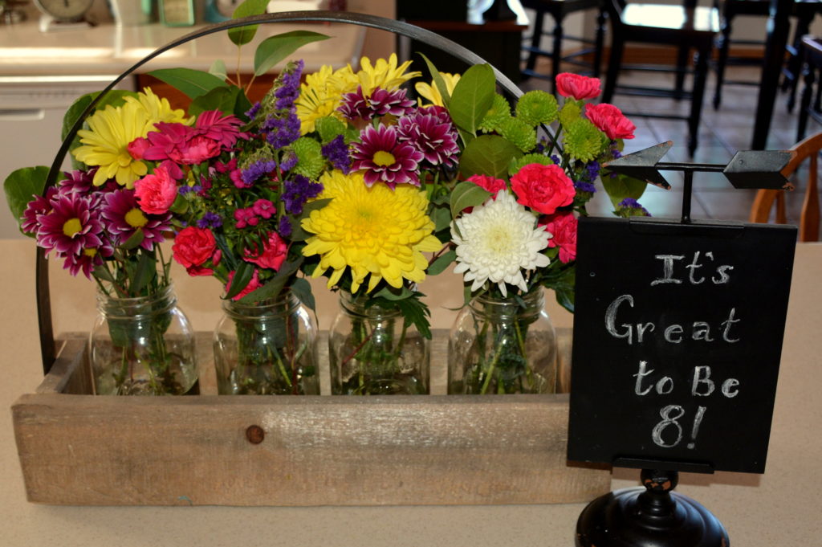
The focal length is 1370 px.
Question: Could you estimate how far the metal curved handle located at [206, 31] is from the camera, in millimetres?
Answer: Its depth is about 1201 millimetres.

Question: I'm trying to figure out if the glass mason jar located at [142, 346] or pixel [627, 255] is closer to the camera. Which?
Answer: Should be pixel [627, 255].

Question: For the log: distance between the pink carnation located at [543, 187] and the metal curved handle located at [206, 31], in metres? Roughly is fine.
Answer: roughly 0.33 metres

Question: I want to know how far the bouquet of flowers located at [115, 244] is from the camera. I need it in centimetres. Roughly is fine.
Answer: It's roughly 121 centimetres from the lens.

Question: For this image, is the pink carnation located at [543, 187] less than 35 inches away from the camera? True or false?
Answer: false

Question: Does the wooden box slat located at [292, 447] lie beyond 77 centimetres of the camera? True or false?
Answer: true

